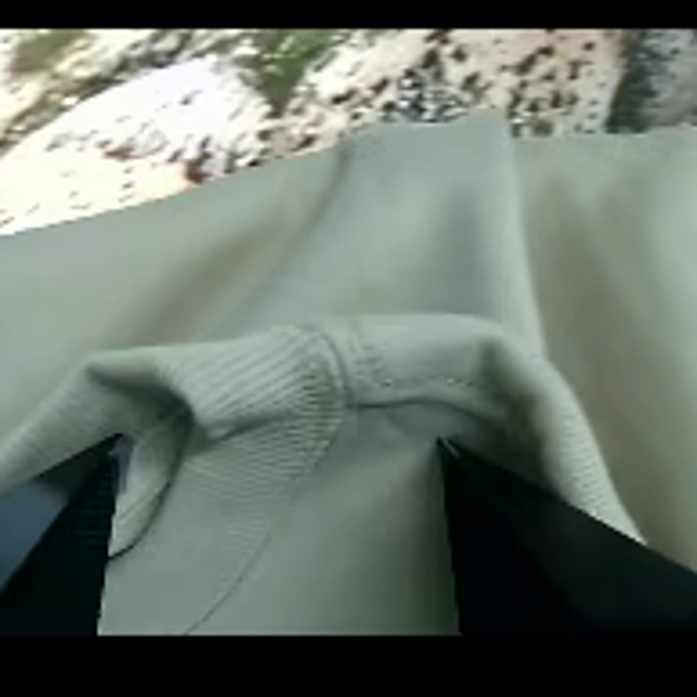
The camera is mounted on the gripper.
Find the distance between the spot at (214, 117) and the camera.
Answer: 23.5 centimetres
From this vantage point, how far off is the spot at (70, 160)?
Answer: 22.4 centimetres
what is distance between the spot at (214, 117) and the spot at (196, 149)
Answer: 1.1 centimetres
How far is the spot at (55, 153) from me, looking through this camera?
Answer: 22.2 centimetres
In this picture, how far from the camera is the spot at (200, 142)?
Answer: 23.4 centimetres
